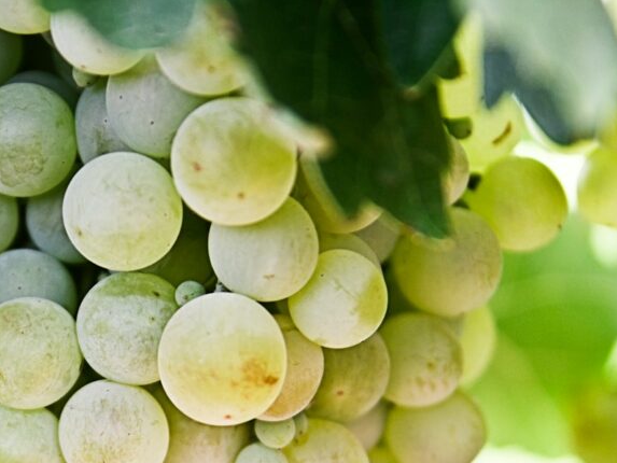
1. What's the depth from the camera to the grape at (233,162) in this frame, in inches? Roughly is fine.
9
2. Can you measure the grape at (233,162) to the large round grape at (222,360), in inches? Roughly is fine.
1
